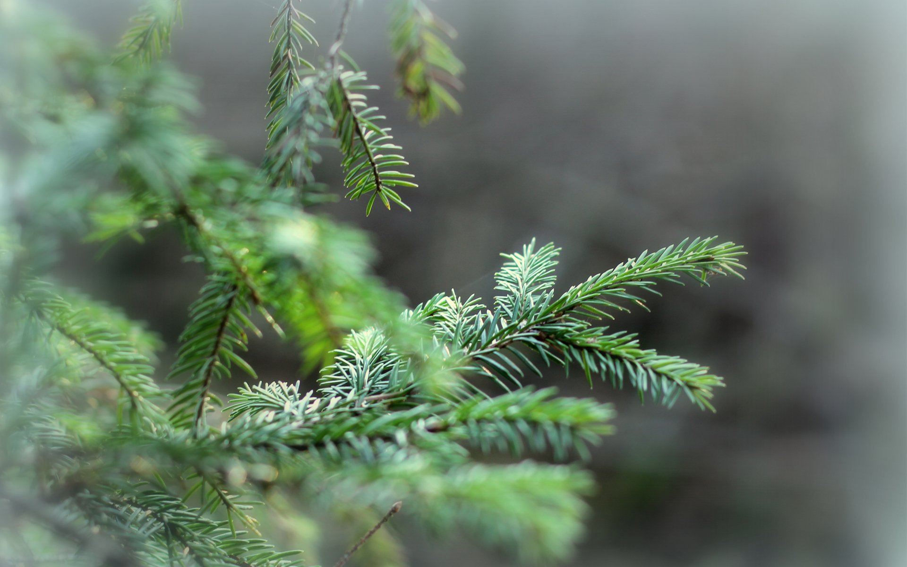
To grasp the hanging sprig at (209, 349), the gripper must open about 1.2 inches.
The camera is separated from the hanging sprig at (209, 349) by 10.0 inches.
The picture puts the green foliage at (365, 144) at a depth of 10.7 inches.
The real-world distance between the hanging sprig at (209, 349) and the green foliage at (365, 144) is approximately 4.1 inches.
The maximum extent of the green foliage at (365, 144) is roughly 2.5 inches.
